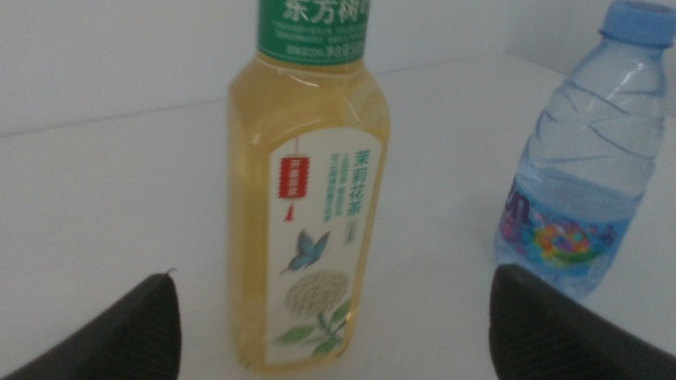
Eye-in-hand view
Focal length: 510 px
* **lateral correction for the bottle at (584, 171):** Right: 13.1 cm.
* **the bottle at (584, 171) ahead of fingertips along the gripper's pointing direction:** 14.0 cm.
